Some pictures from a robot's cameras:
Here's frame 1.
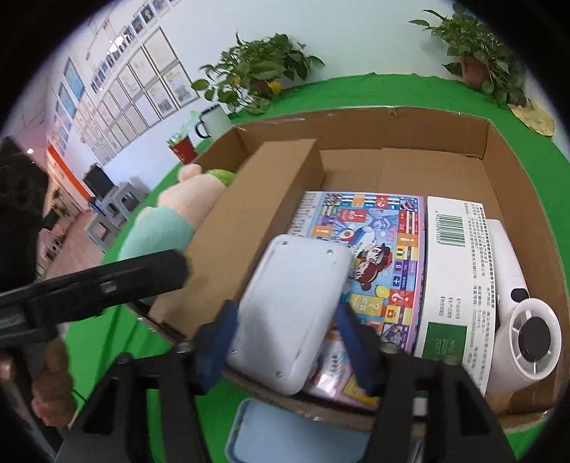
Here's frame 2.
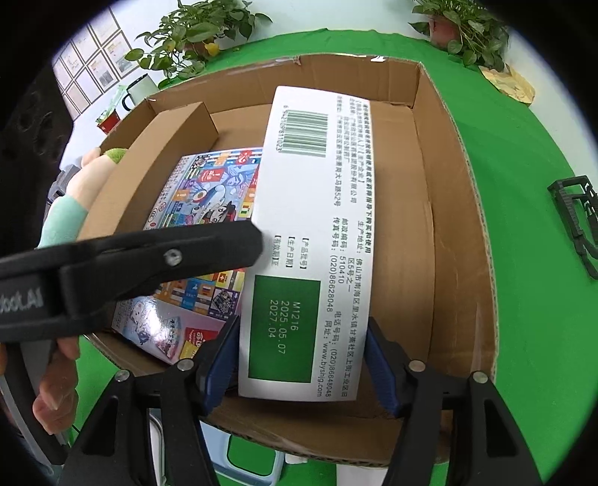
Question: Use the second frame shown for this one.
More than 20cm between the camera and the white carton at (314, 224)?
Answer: no

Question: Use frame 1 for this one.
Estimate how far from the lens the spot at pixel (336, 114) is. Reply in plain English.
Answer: Roughly 28.8cm from the viewpoint.

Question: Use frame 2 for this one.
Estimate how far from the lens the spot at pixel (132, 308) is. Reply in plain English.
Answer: That's 13.8cm.

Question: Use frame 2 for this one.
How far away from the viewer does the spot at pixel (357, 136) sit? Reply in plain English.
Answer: Depth: 11.2cm.

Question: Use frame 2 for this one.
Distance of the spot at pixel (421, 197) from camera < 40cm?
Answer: yes

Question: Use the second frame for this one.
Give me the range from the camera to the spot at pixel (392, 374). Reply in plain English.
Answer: Roughly 7.0cm.

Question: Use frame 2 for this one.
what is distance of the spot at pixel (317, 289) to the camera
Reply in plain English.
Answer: The spot at pixel (317, 289) sits about 10.2cm away.

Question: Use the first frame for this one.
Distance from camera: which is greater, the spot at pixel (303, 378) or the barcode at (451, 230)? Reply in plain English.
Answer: The barcode at (451, 230) is further.

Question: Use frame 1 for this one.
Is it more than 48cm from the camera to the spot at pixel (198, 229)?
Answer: no

